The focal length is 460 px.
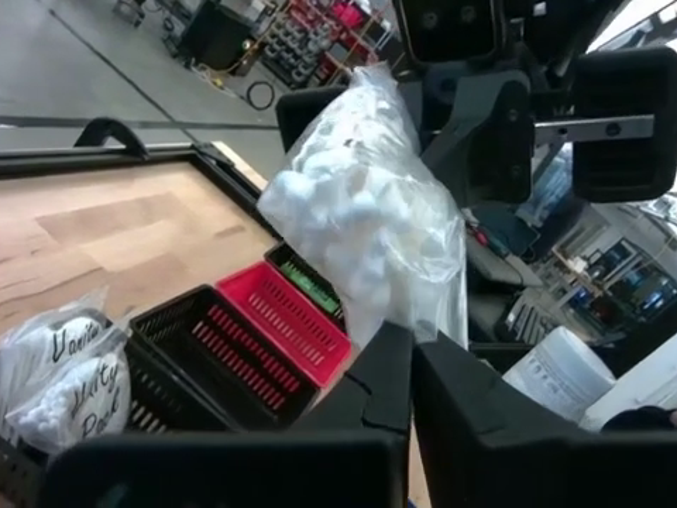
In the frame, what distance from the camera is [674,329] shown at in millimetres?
622

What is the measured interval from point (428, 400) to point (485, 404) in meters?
0.019

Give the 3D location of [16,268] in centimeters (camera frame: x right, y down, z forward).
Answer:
(-23.6, 1.1, 34.8)

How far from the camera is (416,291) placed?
0.103m

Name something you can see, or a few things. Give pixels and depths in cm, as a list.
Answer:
- packet [366, 212]: 10.7 cm

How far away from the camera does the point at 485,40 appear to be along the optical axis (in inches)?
7.25

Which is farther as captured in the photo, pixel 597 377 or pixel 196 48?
pixel 196 48

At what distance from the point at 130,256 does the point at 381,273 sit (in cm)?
38.0

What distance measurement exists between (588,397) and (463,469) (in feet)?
2.098

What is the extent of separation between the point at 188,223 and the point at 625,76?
17.72 inches

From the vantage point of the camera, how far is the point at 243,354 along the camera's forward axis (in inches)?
16.74

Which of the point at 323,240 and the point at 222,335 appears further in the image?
the point at 222,335

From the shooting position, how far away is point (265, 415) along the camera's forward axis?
1.337ft

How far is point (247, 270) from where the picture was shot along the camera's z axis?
51.2 centimetres

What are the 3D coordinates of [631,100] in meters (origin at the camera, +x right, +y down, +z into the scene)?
(0.116, -0.061, 0.173)

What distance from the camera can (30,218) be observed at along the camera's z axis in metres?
0.388

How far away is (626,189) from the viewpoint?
0.189 m

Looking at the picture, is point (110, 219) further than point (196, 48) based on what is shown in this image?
No
